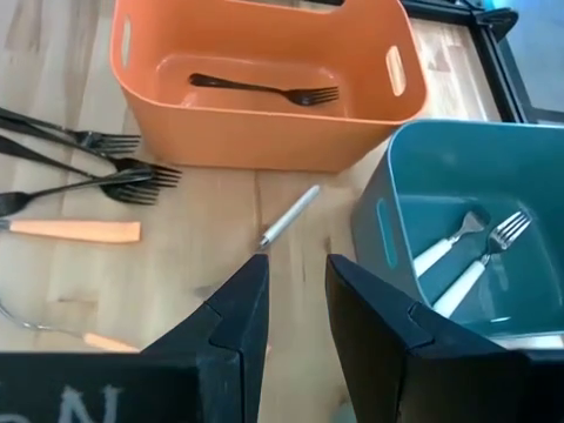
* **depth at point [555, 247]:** 0.444 meters.
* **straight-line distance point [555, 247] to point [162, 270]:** 0.433 meters.
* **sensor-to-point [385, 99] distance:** 0.406 meters.
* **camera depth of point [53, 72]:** 0.402 meters.
